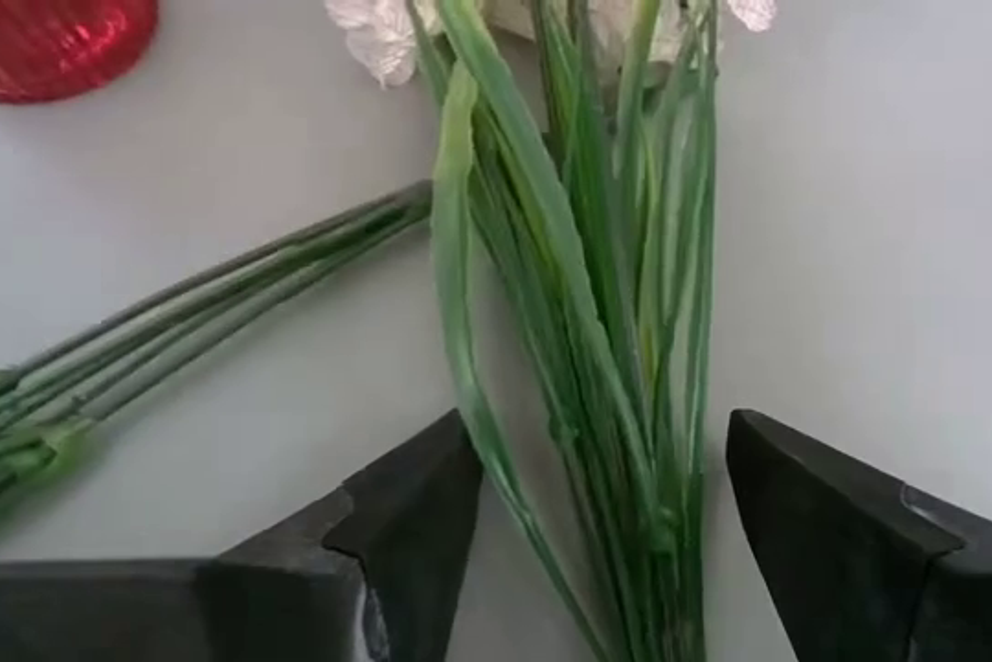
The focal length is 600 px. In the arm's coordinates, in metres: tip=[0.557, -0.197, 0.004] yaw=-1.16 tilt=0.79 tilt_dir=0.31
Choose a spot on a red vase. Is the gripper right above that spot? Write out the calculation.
Red vase: at (54, 45)
Where the gripper would land: (602, 440)
Error right in the image ~ -0.113 m
Error up in the image ~ 0.076 m
Image right, in the arm's axes = (cos(yaw), sin(yaw)) = (cos(-1.16), sin(-1.16)) = (0.399, -0.917)
Image up, in the arm's axes = (-sin(yaw), cos(yaw)) = (0.917, 0.399)
Move = error right * image right + error up * image up = -0.113 * (0.399, -0.917) + 0.076 * (0.917, 0.399) = (0.025, 0.134) m
Target = tip + move = (0.557, -0.197) + (0.025, 0.134) = (0.582, -0.063) m
Distance to move = sqrt(0.025**2 + 0.134**2) = 0.136 m
Lined up (within 0.02 m)? 0.136 >= 0.02, so no
